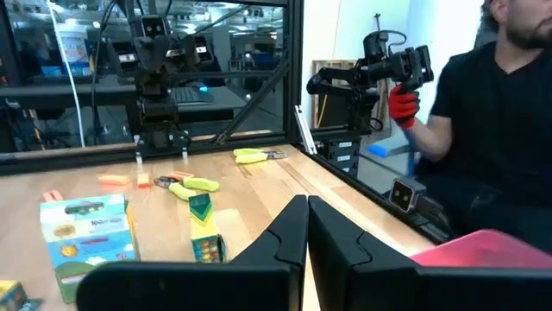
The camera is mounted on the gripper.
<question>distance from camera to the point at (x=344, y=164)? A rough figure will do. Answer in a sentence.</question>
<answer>The camera depth at the point at (x=344, y=164) is 91 centimeters.</answer>
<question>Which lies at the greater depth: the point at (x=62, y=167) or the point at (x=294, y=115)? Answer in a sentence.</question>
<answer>Of the point at (x=62, y=167) and the point at (x=294, y=115), the camera is farther from the point at (x=294, y=115).</answer>
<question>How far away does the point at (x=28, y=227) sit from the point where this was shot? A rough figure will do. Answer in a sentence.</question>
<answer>In this image, the depth of the point at (x=28, y=227) is roughly 43 centimeters.</answer>
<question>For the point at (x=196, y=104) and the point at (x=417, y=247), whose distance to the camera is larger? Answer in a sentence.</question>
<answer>For the point at (x=196, y=104) versus the point at (x=417, y=247), the deeper object is the point at (x=196, y=104).</answer>
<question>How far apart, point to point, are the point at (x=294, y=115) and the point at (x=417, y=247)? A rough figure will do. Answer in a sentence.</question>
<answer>Between the point at (x=294, y=115) and the point at (x=417, y=247), the distance is 51 centimeters.</answer>
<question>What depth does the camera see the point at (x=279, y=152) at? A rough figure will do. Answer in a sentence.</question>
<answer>As far as I can tell, the point at (x=279, y=152) is 75 centimeters from the camera.</answer>
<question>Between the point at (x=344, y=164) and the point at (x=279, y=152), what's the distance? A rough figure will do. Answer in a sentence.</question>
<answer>The point at (x=344, y=164) and the point at (x=279, y=152) are 27 centimeters apart.</answer>
